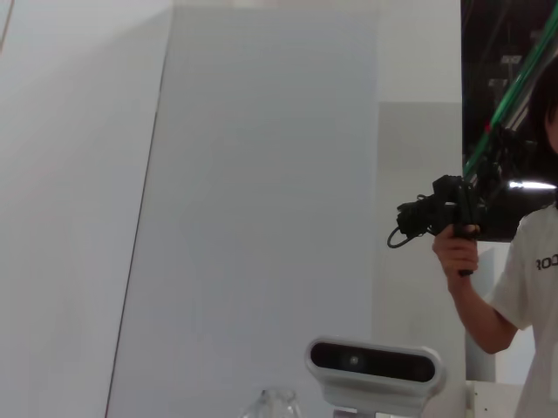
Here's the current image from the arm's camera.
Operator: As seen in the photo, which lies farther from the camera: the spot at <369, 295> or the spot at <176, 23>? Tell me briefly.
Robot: Looks like the spot at <176, 23>.
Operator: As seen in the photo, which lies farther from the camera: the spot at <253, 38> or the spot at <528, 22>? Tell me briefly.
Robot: Looks like the spot at <528, 22>.
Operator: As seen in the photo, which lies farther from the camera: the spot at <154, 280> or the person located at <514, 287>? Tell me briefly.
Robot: Looks like the person located at <514, 287>.
